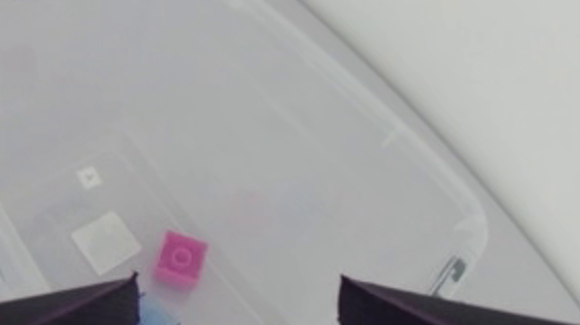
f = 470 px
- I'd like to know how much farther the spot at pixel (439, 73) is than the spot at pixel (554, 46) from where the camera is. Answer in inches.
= 4.5
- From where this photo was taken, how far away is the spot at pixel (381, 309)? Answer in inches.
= 3.6
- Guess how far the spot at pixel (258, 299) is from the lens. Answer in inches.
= 13.3
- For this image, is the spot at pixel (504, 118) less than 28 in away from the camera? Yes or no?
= yes
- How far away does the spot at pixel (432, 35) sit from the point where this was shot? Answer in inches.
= 20.2
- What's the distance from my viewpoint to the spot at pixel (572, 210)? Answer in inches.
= 17.9
